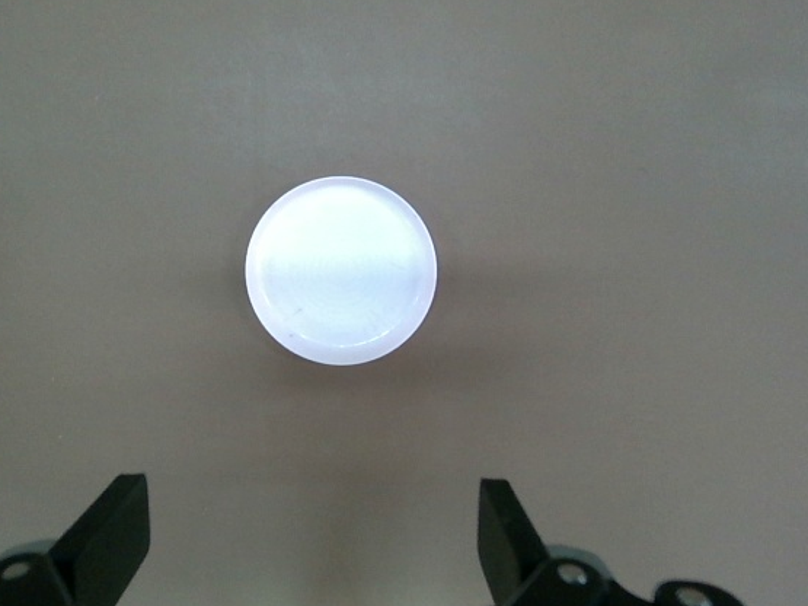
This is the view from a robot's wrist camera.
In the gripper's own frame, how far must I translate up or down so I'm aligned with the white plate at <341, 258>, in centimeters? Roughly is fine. It's 4 cm up in the gripper's frame.
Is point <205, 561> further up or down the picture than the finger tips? Point <205, 561> is further down in the picture.
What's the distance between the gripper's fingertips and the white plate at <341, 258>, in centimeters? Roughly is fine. Around 39 cm, I'd say.
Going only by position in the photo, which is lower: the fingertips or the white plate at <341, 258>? In the photo, the fingertips appear lower than the white plate at <341, 258>.
